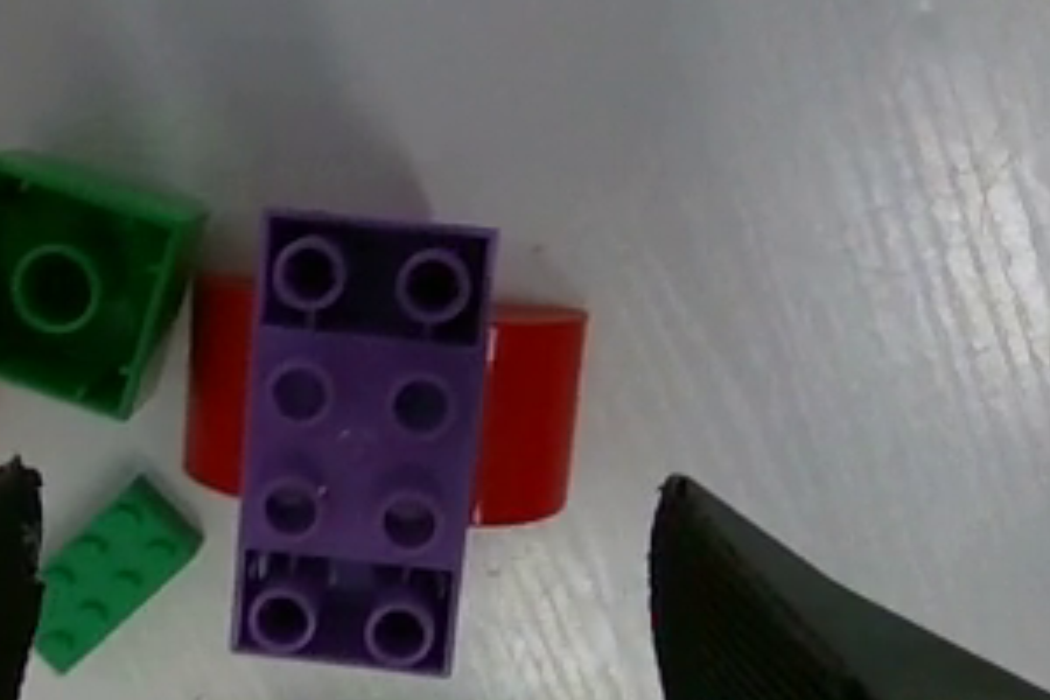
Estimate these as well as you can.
If the gripper is at the image centre, which way, right or left, must it move in the image to reach the green square brick @ x=68, y=281?
left

If a robot misplaced the purple brick @ x=365, y=439 onto the green square brick @ x=68, y=281's location, which direction in the image fixes it, left or right?
right

